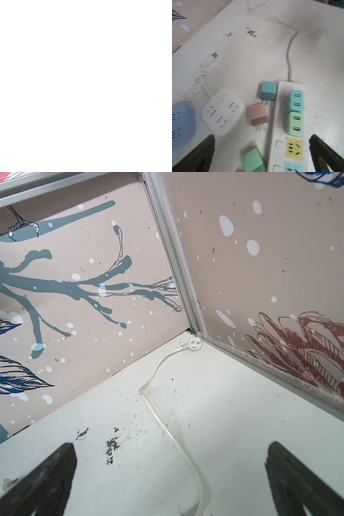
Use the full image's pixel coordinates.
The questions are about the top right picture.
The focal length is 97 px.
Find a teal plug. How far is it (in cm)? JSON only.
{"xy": [296, 101], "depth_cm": 19.3}
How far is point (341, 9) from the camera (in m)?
0.385
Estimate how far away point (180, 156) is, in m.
0.246
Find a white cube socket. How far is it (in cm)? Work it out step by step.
Location: (223, 110)
Edges: (208, 99), (235, 123)
Apparent size = √((235 − 208)² + (123 − 99)²) = 36 px
Physical size ≈ 9.9 cm
Depth = focal length × physical size ÷ apparent size = 97 × 9.9 ÷ 36 = 26.7 cm
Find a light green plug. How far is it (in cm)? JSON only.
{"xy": [295, 123], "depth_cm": 17.9}
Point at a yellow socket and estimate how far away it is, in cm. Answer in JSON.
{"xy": [294, 148], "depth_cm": 20.3}
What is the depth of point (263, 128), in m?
0.251
